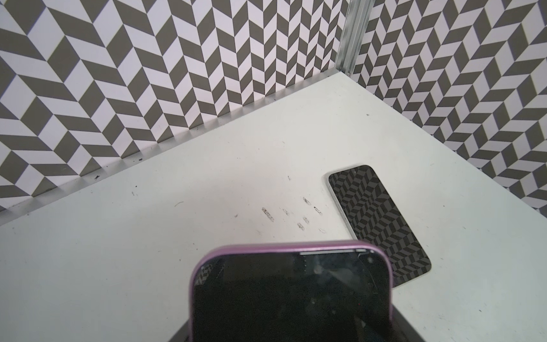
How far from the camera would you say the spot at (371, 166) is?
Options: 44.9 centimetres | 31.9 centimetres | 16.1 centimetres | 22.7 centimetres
31.9 centimetres
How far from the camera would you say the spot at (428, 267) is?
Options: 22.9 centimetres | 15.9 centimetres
22.9 centimetres
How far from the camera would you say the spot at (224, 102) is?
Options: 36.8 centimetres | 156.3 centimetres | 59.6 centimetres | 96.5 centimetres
36.8 centimetres
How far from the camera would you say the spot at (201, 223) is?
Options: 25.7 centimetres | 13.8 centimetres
25.7 centimetres
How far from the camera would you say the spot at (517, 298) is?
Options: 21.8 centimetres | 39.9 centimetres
21.8 centimetres
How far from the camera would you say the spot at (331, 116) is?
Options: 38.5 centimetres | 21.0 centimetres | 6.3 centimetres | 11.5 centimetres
38.5 centimetres
